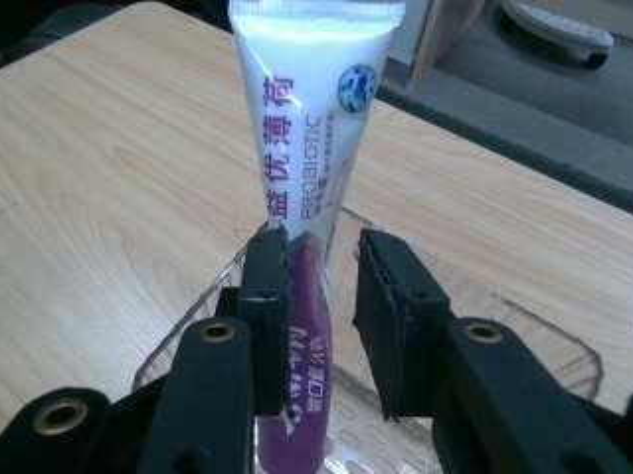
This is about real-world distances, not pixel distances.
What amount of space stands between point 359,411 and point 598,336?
6.07 inches

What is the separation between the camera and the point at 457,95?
1397 millimetres

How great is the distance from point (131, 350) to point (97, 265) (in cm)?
6.3

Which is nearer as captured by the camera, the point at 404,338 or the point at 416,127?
the point at 404,338

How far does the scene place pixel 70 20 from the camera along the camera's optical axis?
1.379 metres

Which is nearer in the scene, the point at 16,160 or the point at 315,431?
the point at 315,431

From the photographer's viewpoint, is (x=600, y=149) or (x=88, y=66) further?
(x=600, y=149)

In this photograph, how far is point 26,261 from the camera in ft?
0.835

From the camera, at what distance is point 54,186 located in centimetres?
29.1

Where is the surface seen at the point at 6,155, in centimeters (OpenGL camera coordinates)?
(-23.3, 6.2, -30.4)

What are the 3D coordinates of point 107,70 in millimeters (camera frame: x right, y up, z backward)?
(-190, 152, -376)

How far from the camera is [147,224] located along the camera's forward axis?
0.280m

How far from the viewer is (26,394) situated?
8.28 inches

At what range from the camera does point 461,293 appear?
5.61 inches

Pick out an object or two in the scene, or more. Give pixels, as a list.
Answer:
- clear perforated plastic tray (542,348)
- white-and-purple plastic toothpaste tube (303,228)

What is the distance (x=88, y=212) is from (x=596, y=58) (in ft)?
5.840

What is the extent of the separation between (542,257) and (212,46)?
0.342m

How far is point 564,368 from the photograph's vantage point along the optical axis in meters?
0.134
